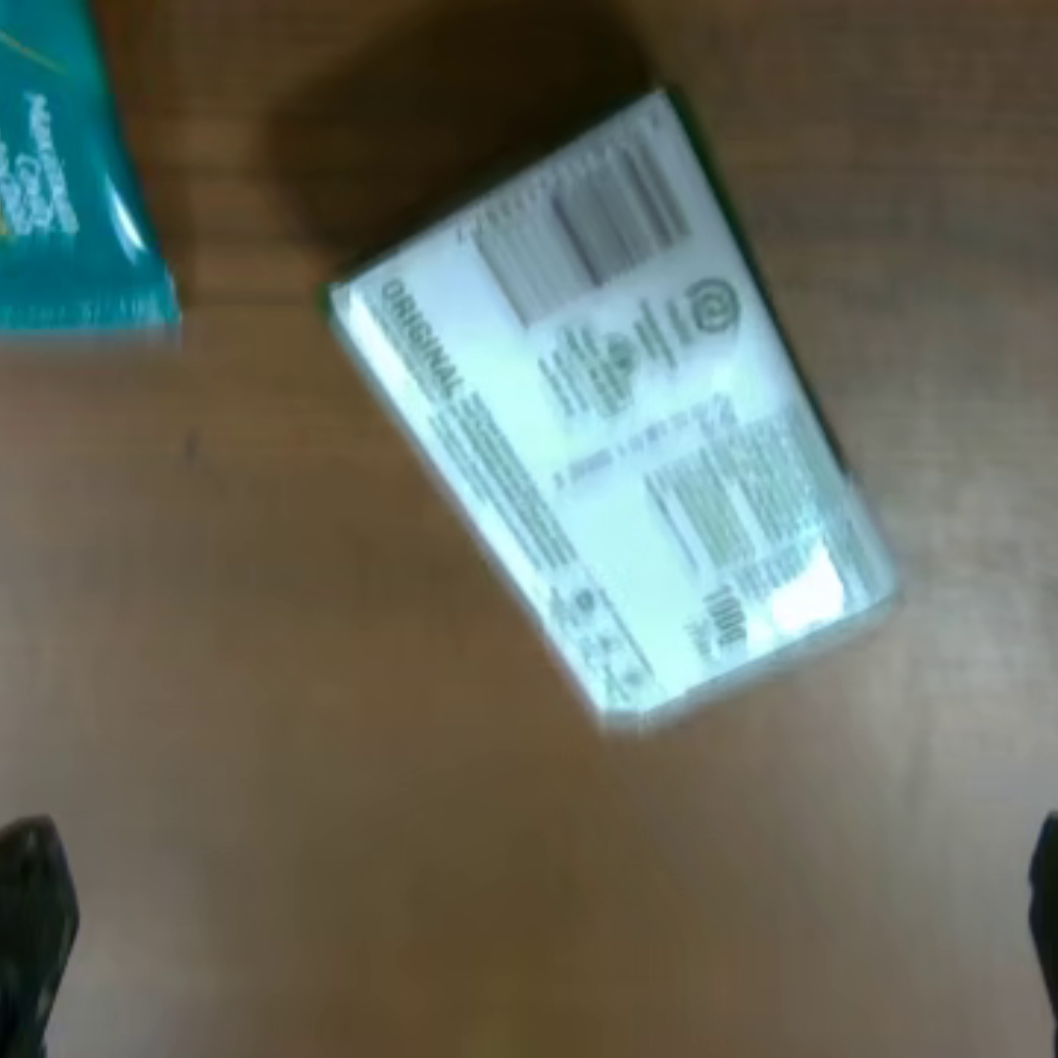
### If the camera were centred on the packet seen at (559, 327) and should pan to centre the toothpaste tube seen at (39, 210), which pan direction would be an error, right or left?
Right

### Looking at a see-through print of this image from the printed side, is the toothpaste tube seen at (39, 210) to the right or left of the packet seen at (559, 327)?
Left

